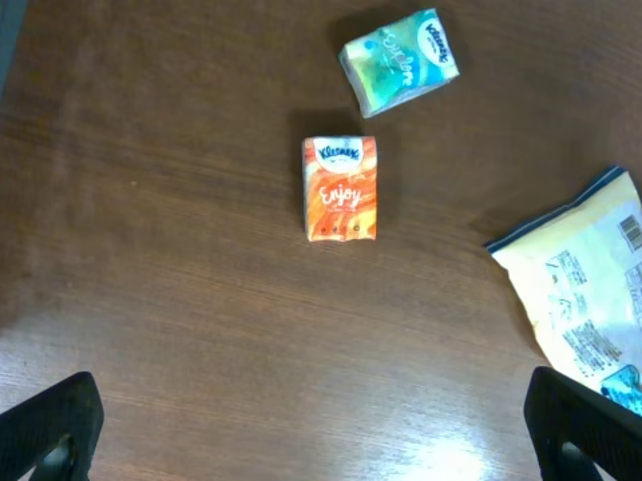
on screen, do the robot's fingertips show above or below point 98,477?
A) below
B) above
B) above
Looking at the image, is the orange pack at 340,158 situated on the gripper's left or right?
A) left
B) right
B) right
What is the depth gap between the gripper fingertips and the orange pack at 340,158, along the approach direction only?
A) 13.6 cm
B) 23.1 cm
B) 23.1 cm
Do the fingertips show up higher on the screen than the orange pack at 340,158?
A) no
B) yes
A) no
